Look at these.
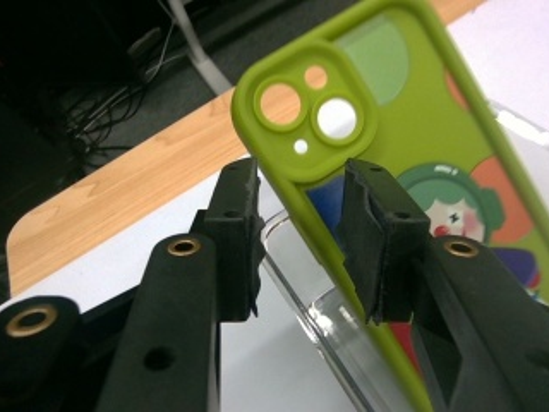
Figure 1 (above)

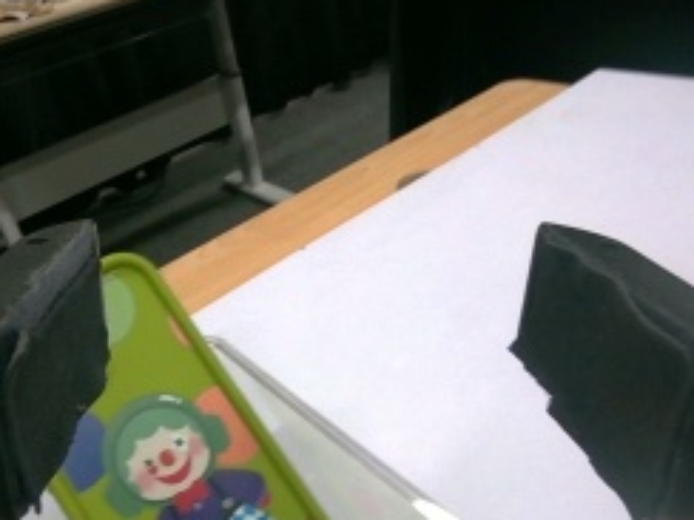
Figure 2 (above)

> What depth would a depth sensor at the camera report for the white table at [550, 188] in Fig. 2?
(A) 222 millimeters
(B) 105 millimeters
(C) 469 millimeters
C
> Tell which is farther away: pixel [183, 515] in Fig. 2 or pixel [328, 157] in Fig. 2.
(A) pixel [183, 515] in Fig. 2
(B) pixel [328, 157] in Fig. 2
B
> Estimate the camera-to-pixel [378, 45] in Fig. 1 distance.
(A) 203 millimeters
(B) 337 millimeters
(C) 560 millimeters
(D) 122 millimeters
D
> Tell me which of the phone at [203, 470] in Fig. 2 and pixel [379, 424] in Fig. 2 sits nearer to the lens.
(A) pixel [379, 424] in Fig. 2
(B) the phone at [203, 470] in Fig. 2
B
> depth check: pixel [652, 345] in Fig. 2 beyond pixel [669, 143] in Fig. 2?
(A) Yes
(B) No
B
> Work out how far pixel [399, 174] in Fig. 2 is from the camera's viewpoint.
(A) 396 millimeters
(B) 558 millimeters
B
